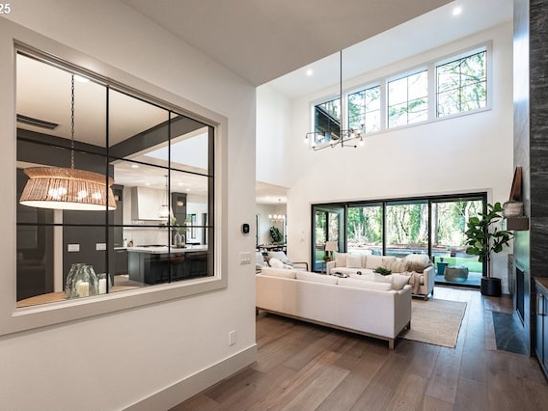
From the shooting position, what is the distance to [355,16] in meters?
2.17

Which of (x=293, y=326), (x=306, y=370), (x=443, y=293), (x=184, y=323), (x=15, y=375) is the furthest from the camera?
(x=443, y=293)

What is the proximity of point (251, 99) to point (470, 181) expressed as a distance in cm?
623

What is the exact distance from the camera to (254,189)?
10.4 ft

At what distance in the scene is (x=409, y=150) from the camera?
7854 millimetres

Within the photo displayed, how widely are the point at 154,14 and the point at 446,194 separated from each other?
7374 millimetres

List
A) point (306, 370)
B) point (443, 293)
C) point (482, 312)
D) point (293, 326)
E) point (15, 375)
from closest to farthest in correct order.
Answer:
1. point (15, 375)
2. point (306, 370)
3. point (293, 326)
4. point (482, 312)
5. point (443, 293)

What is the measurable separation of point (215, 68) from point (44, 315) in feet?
7.68

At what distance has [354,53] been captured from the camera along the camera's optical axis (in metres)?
7.63

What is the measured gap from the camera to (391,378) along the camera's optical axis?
2.78 meters

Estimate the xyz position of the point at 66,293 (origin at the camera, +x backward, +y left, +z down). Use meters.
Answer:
(-1.91, 1.36, 0.58)

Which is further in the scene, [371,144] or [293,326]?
[371,144]

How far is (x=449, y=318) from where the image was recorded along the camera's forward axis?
4.64 metres

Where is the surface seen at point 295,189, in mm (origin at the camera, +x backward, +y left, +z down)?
(-10104, -756, -555)

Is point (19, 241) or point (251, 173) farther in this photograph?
point (251, 173)

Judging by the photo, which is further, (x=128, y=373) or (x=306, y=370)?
(x=306, y=370)

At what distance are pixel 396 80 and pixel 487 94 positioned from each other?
2371 mm

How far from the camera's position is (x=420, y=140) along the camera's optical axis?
7.71 meters

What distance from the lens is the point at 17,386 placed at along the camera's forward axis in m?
1.56

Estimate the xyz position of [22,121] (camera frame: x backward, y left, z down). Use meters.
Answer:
(-1.70, 1.46, -0.49)

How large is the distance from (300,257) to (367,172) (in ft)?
11.9

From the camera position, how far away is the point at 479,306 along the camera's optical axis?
17.8 feet

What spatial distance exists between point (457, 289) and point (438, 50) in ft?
19.9
